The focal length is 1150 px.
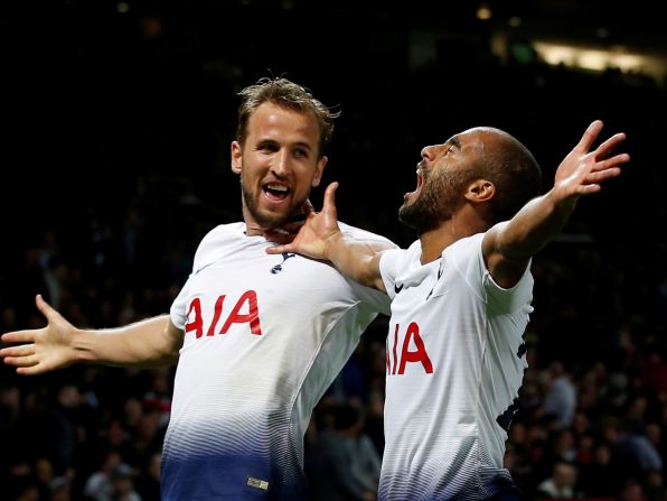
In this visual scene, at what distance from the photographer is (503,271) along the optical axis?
12.1 ft

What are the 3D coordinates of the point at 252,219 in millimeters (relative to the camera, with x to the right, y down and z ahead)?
(-332, -128, 4691)

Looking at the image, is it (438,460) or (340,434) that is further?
(340,434)

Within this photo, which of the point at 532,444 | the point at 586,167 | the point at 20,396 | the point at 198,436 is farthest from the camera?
the point at 532,444

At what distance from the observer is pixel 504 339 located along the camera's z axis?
3.90 metres

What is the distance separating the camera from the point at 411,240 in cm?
1593

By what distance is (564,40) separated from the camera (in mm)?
28419

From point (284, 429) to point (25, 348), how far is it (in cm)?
139

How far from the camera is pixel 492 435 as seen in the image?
12.6 ft

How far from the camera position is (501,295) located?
3.75 m

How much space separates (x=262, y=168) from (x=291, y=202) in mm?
181

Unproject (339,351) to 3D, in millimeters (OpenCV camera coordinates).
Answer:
(24, 396, 4501)

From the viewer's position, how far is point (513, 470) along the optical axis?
10.7 m

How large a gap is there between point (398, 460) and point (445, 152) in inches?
43.6

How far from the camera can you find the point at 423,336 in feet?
12.7

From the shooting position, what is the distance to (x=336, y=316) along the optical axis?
174 inches

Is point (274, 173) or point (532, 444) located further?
point (532, 444)

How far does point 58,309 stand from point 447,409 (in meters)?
7.54

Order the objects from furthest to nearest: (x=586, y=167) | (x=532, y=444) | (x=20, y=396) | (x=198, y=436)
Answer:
(x=532, y=444) → (x=20, y=396) → (x=198, y=436) → (x=586, y=167)

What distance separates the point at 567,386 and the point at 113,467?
240 inches

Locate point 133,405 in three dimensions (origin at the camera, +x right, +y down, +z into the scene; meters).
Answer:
(-1.69, 1.31, 9.69)

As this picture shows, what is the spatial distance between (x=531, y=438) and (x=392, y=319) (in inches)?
303

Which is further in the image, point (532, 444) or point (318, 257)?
point (532, 444)
